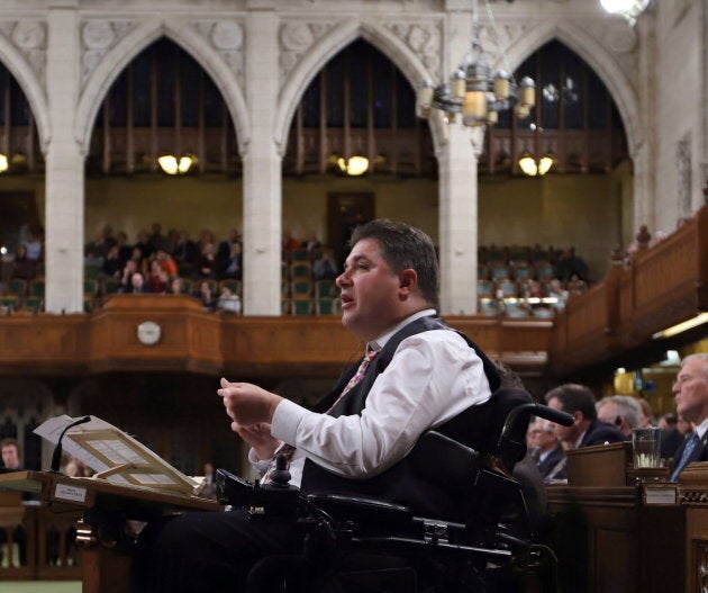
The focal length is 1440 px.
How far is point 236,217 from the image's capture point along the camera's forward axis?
26766mm

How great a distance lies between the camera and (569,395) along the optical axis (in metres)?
7.09

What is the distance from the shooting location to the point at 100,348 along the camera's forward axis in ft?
63.9

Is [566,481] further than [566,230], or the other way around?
[566,230]

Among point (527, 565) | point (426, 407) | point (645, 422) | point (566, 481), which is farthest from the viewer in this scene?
point (645, 422)

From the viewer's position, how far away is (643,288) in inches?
616

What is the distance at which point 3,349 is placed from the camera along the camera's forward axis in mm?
20125

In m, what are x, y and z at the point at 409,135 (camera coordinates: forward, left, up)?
(23.36, -0.90, 2.61)

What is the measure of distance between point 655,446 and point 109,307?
1503 cm

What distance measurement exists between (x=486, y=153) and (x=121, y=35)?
6.06 meters

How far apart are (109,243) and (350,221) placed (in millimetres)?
4849

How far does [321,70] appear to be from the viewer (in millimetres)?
23391

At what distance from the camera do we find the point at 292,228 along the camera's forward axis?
87.9 feet

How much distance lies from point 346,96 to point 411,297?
19662mm

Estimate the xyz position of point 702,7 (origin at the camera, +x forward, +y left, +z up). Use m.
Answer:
(19.70, -4.79, 3.96)

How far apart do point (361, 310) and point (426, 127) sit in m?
19.9

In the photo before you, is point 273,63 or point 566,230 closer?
point 273,63

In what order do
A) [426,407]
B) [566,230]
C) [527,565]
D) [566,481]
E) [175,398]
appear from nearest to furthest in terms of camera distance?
[426,407] → [527,565] → [566,481] → [175,398] → [566,230]

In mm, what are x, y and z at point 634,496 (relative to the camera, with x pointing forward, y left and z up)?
(4844, -945, -674)

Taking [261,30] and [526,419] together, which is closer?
[526,419]

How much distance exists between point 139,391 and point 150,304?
244cm

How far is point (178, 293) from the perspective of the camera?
66.4ft

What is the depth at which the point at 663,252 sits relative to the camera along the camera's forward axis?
1462cm
